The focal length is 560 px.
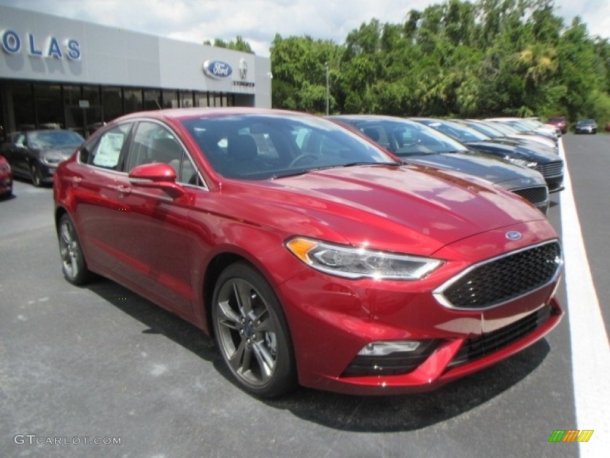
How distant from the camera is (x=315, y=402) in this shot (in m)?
3.04

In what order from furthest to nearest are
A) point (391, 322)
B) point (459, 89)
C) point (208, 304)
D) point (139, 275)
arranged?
1. point (459, 89)
2. point (139, 275)
3. point (208, 304)
4. point (391, 322)

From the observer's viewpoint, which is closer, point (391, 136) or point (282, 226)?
point (282, 226)

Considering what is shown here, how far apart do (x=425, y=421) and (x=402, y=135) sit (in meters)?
5.06

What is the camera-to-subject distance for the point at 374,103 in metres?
67.6

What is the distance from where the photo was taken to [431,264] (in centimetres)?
256

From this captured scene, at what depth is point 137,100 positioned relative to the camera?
93.2 feet

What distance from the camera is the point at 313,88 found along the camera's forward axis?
72.8 meters

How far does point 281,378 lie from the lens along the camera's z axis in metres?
2.89

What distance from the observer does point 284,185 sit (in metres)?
3.28

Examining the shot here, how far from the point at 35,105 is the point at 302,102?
50.3 metres

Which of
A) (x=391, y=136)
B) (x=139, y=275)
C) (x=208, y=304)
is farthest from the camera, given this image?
(x=391, y=136)

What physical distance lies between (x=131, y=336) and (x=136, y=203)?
95 cm

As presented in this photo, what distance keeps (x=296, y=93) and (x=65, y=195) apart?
70620mm

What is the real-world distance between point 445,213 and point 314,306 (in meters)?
0.87

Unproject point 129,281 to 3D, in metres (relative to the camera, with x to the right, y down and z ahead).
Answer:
(-1.33, 0.40, 4.23)

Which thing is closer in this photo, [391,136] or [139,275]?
[139,275]

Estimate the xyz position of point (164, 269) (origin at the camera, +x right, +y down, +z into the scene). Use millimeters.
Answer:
(-941, 273, 3732)

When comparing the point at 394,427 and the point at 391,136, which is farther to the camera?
the point at 391,136

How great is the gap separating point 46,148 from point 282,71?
6559 cm

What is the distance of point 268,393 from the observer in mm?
2994

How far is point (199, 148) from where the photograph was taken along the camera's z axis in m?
3.63

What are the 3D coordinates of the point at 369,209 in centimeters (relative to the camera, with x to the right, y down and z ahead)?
(33, -10, 287)
